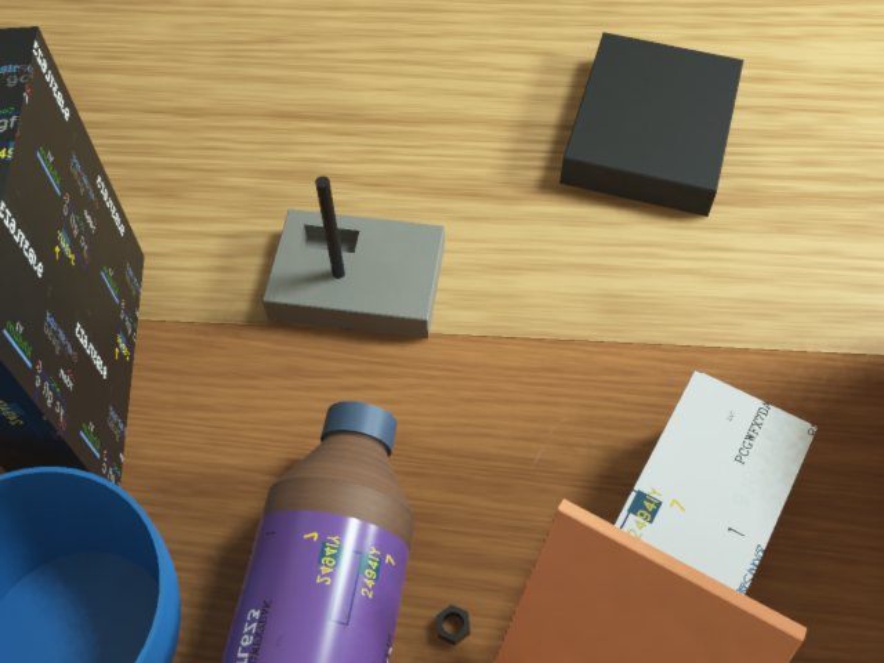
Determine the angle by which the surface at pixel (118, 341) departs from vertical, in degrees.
Approximately 0 deg
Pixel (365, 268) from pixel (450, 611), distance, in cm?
Approximately 16.5 centimeters
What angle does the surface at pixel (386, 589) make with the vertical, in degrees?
Approximately 30 deg
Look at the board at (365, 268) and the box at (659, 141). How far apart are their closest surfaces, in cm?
Approximately 7.2 centimeters
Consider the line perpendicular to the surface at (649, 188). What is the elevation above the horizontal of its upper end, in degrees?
Approximately 0 deg
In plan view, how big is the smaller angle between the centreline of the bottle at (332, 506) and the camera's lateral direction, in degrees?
Approximately 81 deg
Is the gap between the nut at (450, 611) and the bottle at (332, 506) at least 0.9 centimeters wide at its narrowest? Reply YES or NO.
YES
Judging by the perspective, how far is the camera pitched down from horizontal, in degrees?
Approximately 59 deg
